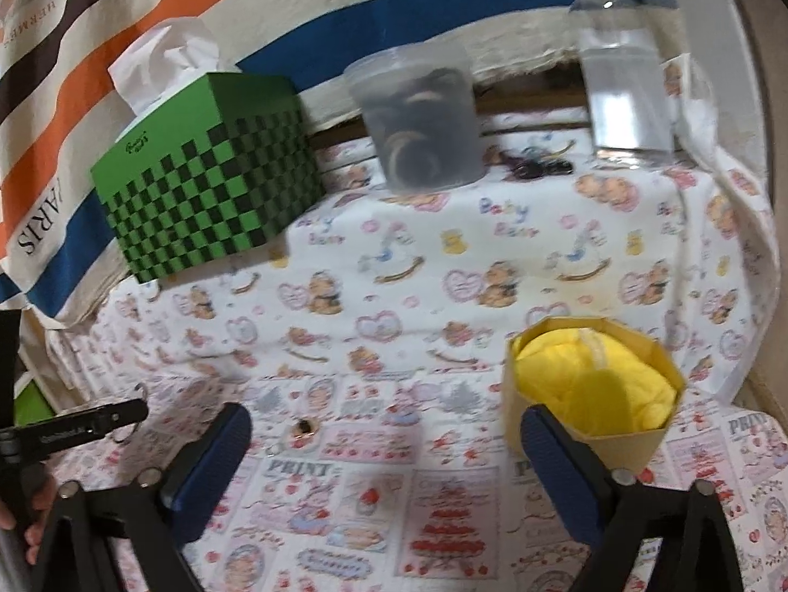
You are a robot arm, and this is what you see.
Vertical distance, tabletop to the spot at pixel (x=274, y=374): 0 inches
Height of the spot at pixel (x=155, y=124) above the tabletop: 10 inches
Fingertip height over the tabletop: 4 inches
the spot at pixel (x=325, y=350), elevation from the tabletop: 1 inch
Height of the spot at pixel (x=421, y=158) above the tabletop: 6 inches
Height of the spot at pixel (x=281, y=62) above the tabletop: 11 inches
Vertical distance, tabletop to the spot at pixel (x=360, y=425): 0 inches
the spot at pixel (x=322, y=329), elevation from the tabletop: 2 inches
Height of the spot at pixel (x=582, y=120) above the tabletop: 7 inches
